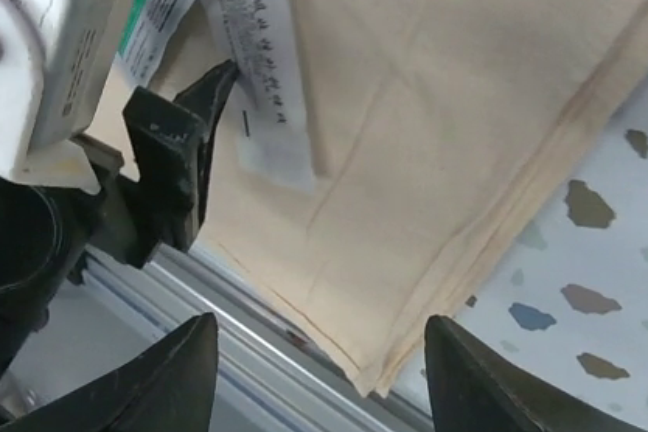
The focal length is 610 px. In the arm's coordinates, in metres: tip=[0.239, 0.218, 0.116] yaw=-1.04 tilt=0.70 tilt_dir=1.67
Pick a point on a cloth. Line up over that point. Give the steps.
Cloth: pixel (480, 11)
Spot straight below the gripper: (500, 173)
Offset right in the image ≈ -0.015 m
Offset up in the image ≈ 0.054 m
Image right, in the arm's axes = (cos(yaw), sin(yaw)) = (cos(-1.04), sin(-1.04)) = (0.506, -0.862)
Image up, in the arm's axes = (-sin(yaw), cos(yaw)) = (0.862, 0.506)
Move = offset right × image right + offset up × image up = -0.015 × (0.506, -0.862) + 0.054 × (0.862, 0.506) = (0.039, 0.040) m
Target = tip + move = (0.239, 0.218) + (0.039, 0.040) = (0.278, 0.258) m
Length of the move = √(0.039² + 0.040²) = 0.056 m
Lined up before the move (within 0.02 m)? 0.056 ≥ 0.02, so no
